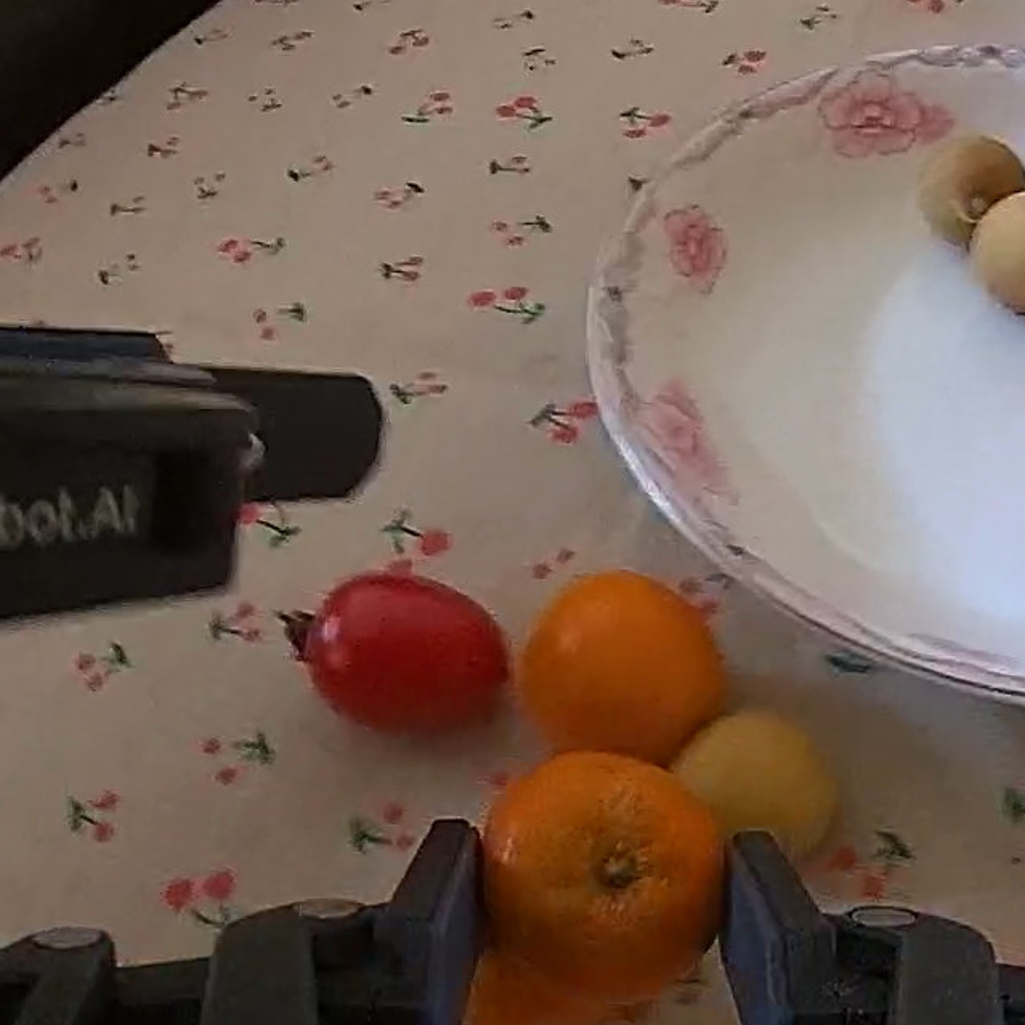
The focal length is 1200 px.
Which way would a fan aimed from the red tomato @ (413, 650) at the yellowish fruit @ (770, 778) push the air, right or left as seen by the camera?
(A) right
(B) left

A

For a person facing the camera, which one is on their right, the yellowish fruit @ (770, 778) or the red tomato @ (413, 650)?
(A) the yellowish fruit
(B) the red tomato

B

